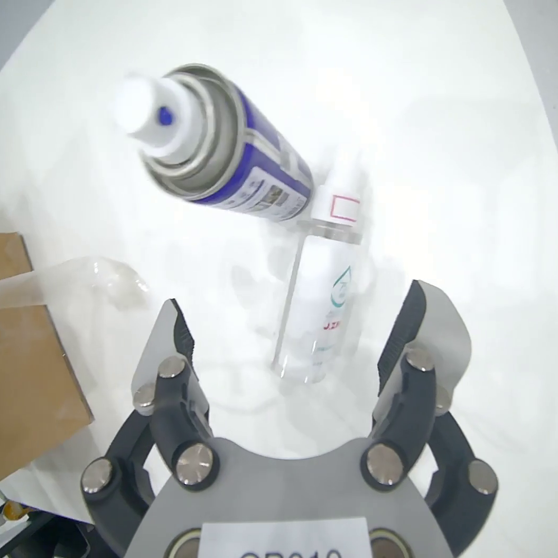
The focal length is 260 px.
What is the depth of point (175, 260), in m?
0.214
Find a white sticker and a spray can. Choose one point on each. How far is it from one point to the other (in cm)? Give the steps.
White sticker: at (288, 539), depth ~ 4.6 cm
Spray can: at (266, 196), depth ~ 11.6 cm
Offset across the image ~ 8.7 cm
Depth offset = 11.6 - 4.6 = 7.0 cm
Total distance = sqrt(offset across the image**2 + depth offset**2) = sqrt(8.7**2 + 7.0**2) = 11.2 cm
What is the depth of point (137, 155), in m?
0.204
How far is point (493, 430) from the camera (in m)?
0.164
